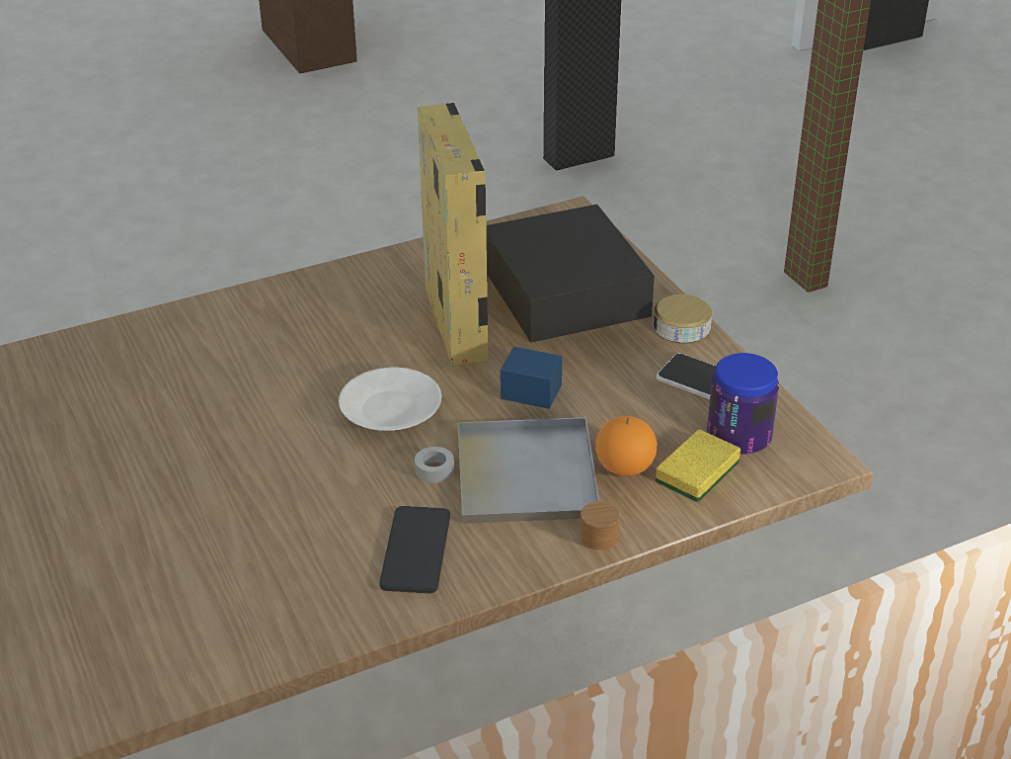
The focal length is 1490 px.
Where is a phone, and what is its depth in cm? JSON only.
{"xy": [415, 549], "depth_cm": 182.8}
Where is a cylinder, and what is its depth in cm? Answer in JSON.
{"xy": [599, 525], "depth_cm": 181.8}
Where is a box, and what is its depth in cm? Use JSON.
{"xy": [454, 232], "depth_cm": 200.9}
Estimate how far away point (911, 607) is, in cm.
155.4
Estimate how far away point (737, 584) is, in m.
2.95
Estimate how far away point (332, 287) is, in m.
2.31
